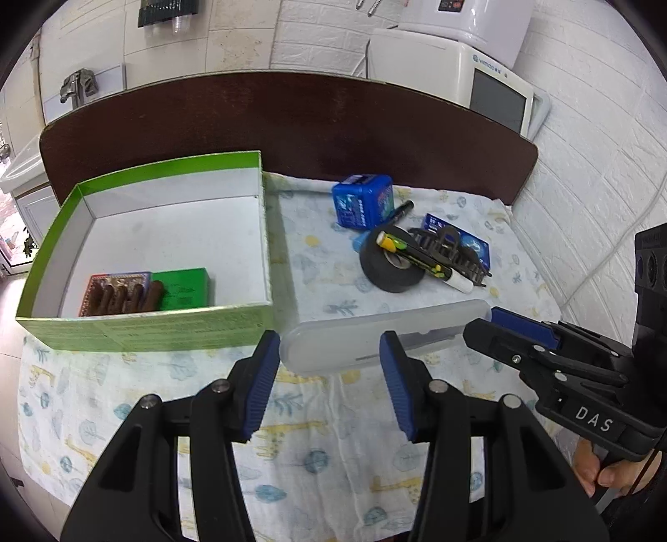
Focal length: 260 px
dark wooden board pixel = column 292, row 121
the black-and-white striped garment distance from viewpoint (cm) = black-and-white striped garment not visible
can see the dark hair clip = yep
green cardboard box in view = yep
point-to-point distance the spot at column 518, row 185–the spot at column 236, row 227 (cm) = 52.0
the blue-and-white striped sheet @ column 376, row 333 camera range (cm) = not in view
